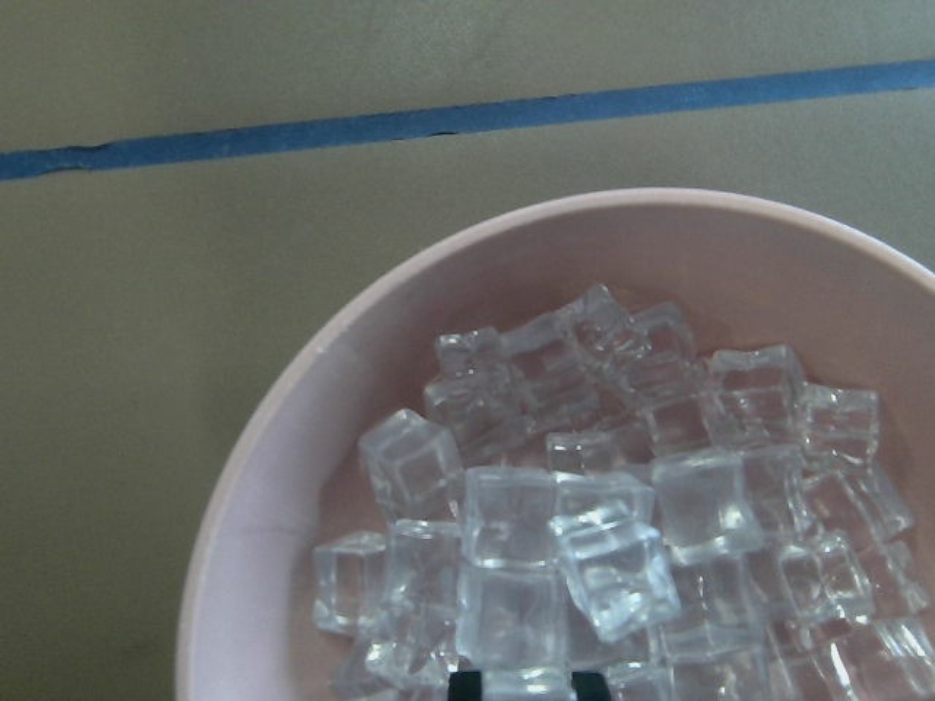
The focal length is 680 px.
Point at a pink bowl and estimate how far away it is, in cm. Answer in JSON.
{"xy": [761, 270], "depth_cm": 16.5}
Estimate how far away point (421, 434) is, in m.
0.193
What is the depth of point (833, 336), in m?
0.178
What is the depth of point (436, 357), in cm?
18.9
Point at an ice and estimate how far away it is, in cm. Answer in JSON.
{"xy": [411, 459], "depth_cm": 19.2}
